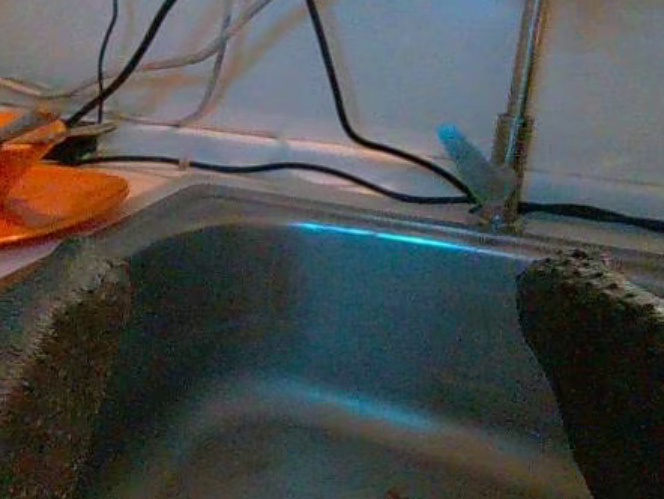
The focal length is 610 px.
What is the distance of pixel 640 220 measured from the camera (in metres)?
0.50

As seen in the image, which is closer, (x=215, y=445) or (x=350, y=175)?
(x=215, y=445)

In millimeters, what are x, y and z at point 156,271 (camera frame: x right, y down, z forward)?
(-127, 16, 426)

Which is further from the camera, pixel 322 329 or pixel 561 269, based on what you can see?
pixel 322 329

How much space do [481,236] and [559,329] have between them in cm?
39.1

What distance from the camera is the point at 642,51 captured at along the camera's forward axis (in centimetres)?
46.4

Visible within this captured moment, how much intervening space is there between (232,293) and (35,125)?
20.8cm

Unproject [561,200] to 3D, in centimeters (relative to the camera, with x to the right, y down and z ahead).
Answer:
(19.1, -4.1, 51.9)

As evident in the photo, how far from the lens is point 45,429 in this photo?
0.07 meters

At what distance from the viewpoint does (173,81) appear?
1.885 ft

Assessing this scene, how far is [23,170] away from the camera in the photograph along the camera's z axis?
1.327 feet

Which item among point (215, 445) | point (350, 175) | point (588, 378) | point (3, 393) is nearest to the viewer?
point (3, 393)

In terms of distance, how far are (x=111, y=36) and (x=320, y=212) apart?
27.7 centimetres

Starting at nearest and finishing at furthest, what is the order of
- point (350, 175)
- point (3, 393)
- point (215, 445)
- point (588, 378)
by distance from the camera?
point (3, 393) < point (588, 378) < point (215, 445) < point (350, 175)

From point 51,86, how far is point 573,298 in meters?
0.63

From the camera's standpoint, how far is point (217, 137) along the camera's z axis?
1.905 ft

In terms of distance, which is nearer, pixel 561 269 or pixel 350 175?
pixel 561 269

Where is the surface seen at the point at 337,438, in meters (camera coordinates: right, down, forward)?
(0.003, 0.155, 0.501)

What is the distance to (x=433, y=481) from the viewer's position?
18.66 inches

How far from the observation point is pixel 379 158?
545 mm

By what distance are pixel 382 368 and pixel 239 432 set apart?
5.01 inches

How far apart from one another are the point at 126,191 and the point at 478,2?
0.31m

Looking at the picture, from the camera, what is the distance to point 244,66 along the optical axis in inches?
21.67
